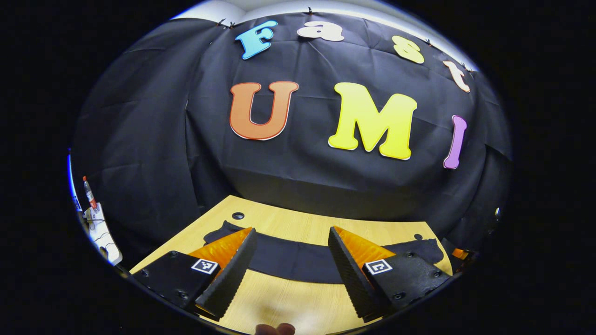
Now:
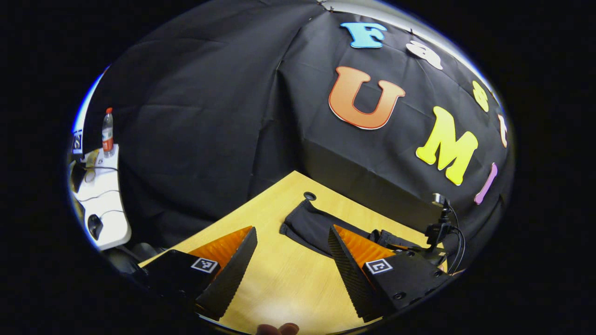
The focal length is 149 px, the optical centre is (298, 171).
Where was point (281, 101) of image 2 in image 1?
[197, 137]
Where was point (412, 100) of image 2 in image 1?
[308, 89]
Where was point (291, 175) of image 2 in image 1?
[224, 200]
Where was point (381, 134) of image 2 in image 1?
[284, 138]
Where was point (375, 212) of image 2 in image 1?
[316, 215]
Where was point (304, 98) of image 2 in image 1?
[210, 129]
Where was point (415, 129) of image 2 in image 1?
[319, 119]
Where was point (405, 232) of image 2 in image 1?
[361, 228]
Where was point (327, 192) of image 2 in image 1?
[258, 208]
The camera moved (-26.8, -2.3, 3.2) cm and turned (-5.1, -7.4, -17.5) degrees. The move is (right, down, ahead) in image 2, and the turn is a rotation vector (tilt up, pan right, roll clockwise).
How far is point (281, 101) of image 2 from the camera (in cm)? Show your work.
Same point in image 1: (197, 137)
Lens distortion: too large to triangulate
Depth: about 61.6 cm
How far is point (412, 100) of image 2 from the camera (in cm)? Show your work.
Same point in image 1: (308, 89)
Lens distortion: too large to triangulate
Depth: about 41.3 cm
